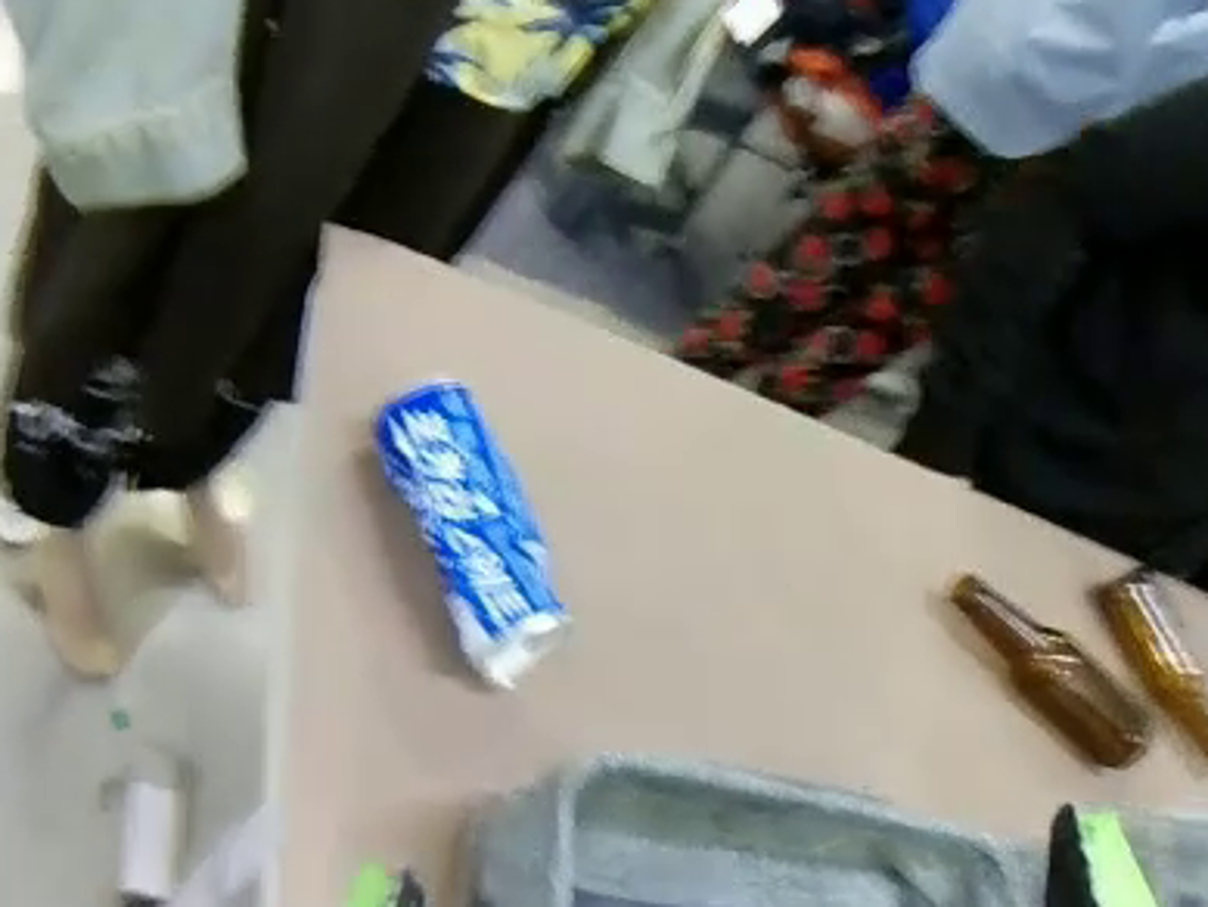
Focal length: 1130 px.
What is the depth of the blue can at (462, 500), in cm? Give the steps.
Physical size ≈ 13.7 cm
Opposite edges: (414, 388), (532, 662)
Size in pixels = √((532 - 414)² + (662 - 388)²) = 298 px
Depth = focal length · physical size / size in pixels = 1130 · 13.7 / 298 = 51.9 cm
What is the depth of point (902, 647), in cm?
71.2
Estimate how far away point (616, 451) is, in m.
0.641
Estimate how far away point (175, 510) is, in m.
1.355
